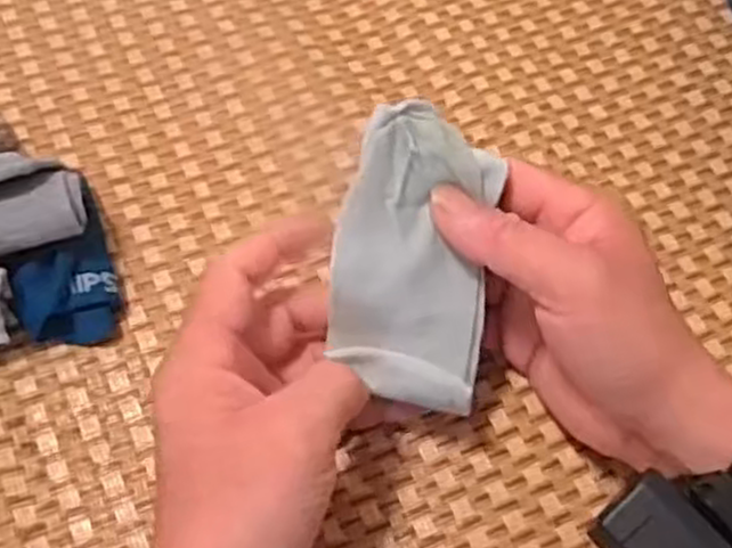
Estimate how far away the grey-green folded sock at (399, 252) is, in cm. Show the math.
Edges: (432, 104), (389, 402)
True span ~ 12.3 cm
Apparent span = sqrt((432 - 389)**2 + (402 - 104)**2) = 301 px
Focal length ~ 870 px
Depth = focal length * true span / apparent span = 870 * 12.3 / 301 = 35.6 cm
